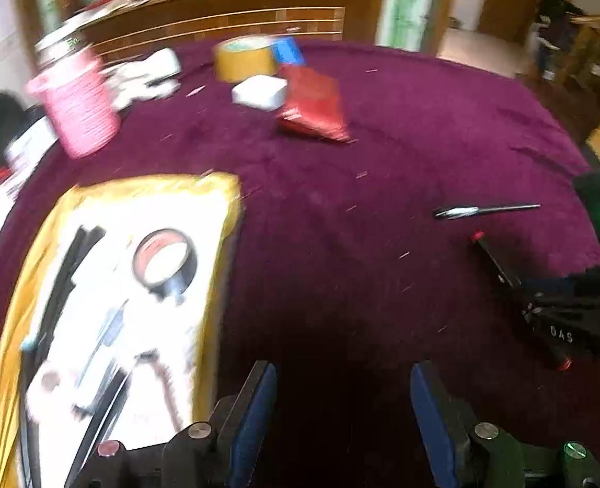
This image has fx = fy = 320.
please estimate depth for the spot at column 512, row 341
21.4cm.

Where along the depth axis is the spot at column 530, row 438, counting from the camera?
16.5cm.

Tell me how far into the scene the spot at column 195, row 369 sits, measured from the camera.
16.8cm.

Tell me: the spot at column 274, row 416 or the spot at column 372, row 123, which is nearer the camera?
The spot at column 274, row 416.

Distance from the spot at column 512, row 341 to the spot at column 195, row 369?
24.1cm.

Distance of the spot at column 274, row 416 relative to the spot at column 372, row 123?
34.5cm.

distance camera the spot at column 131, row 84
43.0cm.

Estimate the camera's range to the spot at column 234, row 44.
45.1cm.

